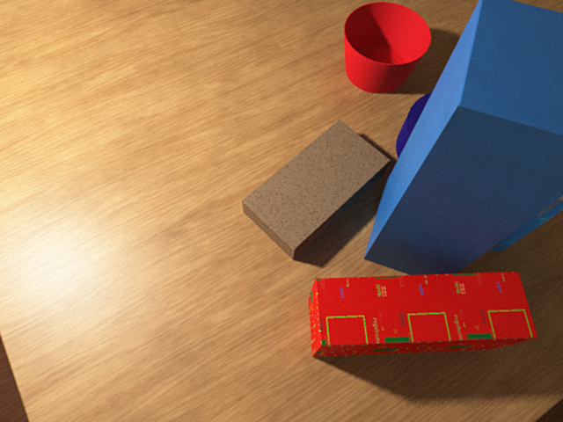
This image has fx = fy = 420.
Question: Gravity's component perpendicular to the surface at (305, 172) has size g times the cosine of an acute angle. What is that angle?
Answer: approximately 0 degrees

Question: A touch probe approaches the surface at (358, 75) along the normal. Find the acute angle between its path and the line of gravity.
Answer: approximately 79 degrees

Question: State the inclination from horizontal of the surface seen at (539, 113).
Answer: approximately 0 degrees

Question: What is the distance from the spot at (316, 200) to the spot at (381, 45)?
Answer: approximately 282 millimeters

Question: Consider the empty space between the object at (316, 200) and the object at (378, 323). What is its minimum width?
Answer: approximately 46 millimeters

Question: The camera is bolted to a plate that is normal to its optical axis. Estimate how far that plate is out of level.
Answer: approximately 25 degrees

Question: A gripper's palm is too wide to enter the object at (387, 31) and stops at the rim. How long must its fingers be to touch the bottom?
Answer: approximately 59 millimeters

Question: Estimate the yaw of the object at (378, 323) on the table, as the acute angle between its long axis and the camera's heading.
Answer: approximately 85 degrees

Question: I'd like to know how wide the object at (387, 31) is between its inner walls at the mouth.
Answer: approximately 107 millimeters

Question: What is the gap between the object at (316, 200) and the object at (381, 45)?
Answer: approximately 77 millimeters

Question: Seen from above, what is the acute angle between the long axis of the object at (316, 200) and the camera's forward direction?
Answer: approximately 43 degrees

